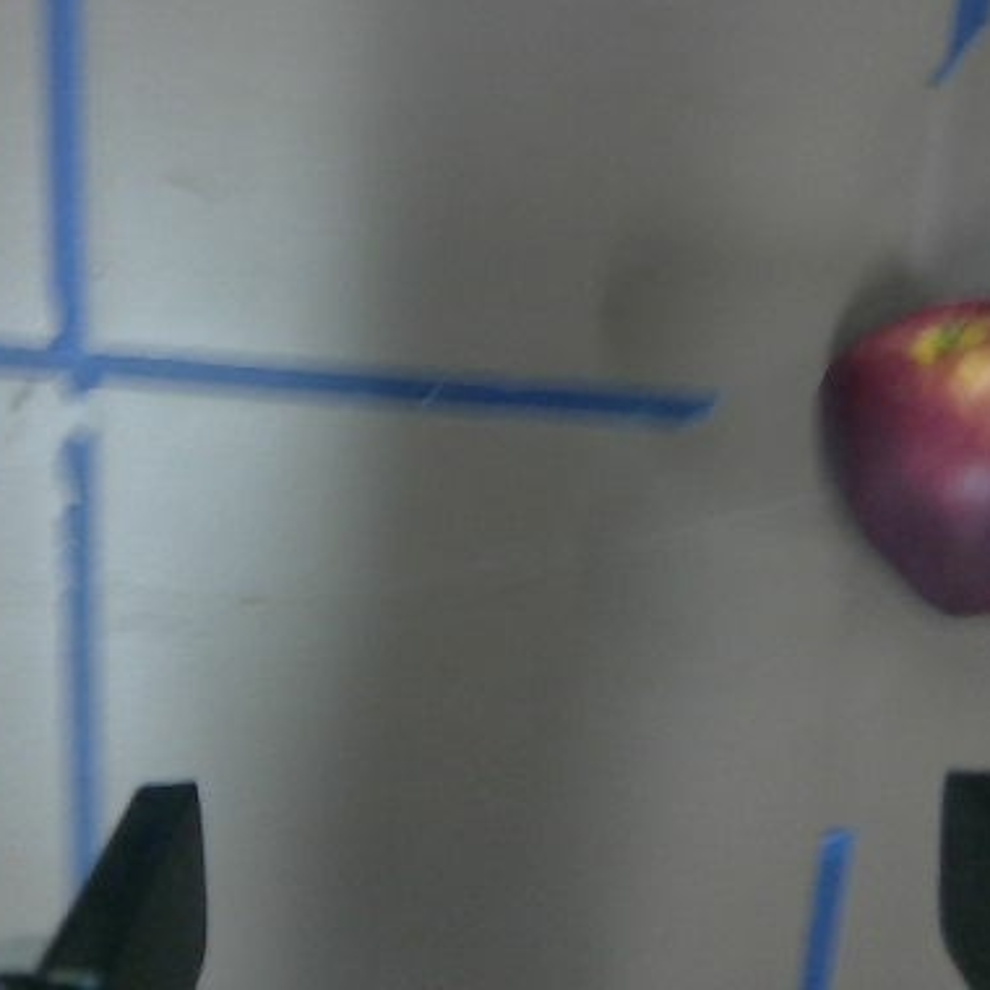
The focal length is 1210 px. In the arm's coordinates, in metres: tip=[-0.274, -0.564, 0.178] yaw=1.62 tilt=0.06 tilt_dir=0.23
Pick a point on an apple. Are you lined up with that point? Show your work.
Apple: at (975, 415)
Going straight down, the gripper lands at: (509, 448)
Gap right in the image ≈ 0.110 m
Gap up in the image ≈ 0.021 m
Image right, in the arm's axes = (cos(yaw), sin(yaw)) = (cos(1.62), sin(1.62)) = (-0.049, 0.999)
Image up, in the arm's axes = (-sin(yaw), cos(yaw)) = (-0.999, -0.049)
Move = gap right × image right + gap up × image up = 0.110 × (-0.049, 0.999) + 0.021 × (-0.999, -0.049) = (-0.026, 0.109) m
Target = tip + move = (-0.274, -0.564) + (-0.026, 0.109) = (-0.300, -0.455) m
Distance to move = √((-0.026)² + 0.109²) = 0.112 m
Lined up (within 0.02 m)? 0.112 ≥ 0.02, so no
